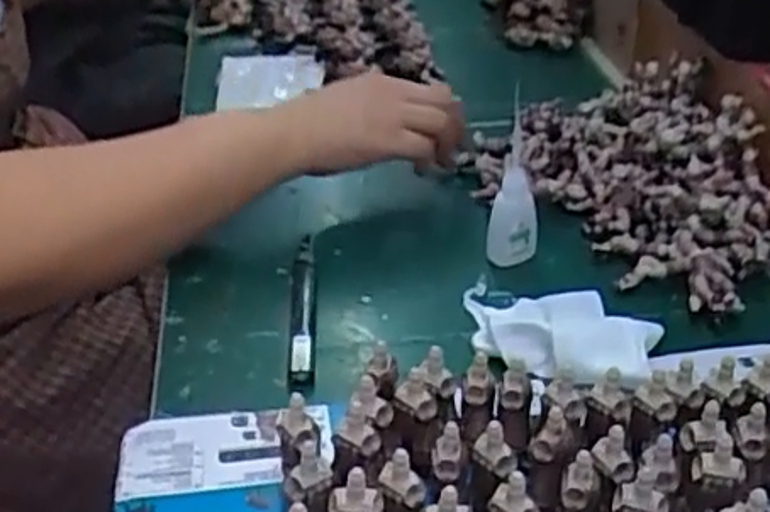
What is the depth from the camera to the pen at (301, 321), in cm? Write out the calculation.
Edges: (303, 237), (300, 389)
Real span parallel to the image plane ≈ 9.6 cm
Apparent span = √((303 − 300)² + (389 − 237)²) = 152 px
Focal length ≈ 960 px
Depth = focal length × real span ÷ apparent span = 960 × 9.6 ÷ 152 = 60.6 cm
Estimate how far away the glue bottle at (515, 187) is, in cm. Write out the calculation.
Edges: (516, 83), (516, 265)
Real span parallel to the image plane ≈ 12.1 cm
Apparent span = 265 − 83 = 182 px
Depth = focal length × real span ÷ apparent span = 960 × 12.1 ÷ 182 = 63.8 cm
